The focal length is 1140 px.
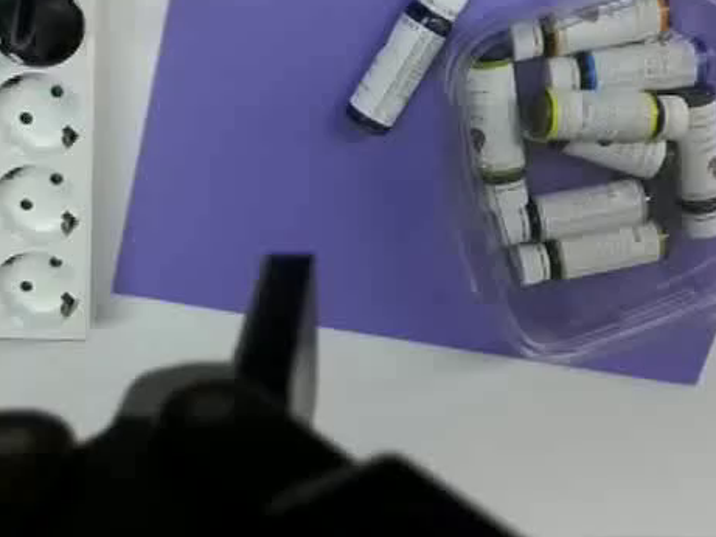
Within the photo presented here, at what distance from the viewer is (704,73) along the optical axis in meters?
0.562

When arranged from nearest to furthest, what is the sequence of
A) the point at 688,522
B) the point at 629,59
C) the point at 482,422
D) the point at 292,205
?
the point at 629,59
the point at 292,205
the point at 482,422
the point at 688,522

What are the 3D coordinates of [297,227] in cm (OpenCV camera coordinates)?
(-3.1, -2.1, 58.5)

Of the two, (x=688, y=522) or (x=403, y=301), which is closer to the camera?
(x=403, y=301)

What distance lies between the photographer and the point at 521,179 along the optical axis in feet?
1.797

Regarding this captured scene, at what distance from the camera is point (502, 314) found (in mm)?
609

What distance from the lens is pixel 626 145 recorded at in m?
0.544

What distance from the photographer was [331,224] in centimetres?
58.6

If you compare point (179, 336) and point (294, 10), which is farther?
point (179, 336)

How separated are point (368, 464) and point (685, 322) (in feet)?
1.801

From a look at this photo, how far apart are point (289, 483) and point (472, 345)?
53.0 centimetres

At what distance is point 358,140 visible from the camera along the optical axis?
1.863ft

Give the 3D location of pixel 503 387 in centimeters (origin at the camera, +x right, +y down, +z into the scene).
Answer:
(8.3, 6.6, 64.5)

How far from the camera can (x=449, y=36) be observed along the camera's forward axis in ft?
1.802

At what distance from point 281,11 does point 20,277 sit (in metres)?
0.177

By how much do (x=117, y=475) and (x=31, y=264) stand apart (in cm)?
45.4

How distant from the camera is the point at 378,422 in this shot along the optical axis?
644 millimetres

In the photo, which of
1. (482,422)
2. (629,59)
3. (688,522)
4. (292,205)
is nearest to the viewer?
(629,59)

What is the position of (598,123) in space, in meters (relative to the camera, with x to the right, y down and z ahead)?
(0.113, -0.068, 0.528)

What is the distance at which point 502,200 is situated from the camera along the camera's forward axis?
0.551 metres

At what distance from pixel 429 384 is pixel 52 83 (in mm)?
262

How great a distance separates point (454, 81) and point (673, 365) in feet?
0.785

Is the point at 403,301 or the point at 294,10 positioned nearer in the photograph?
the point at 294,10
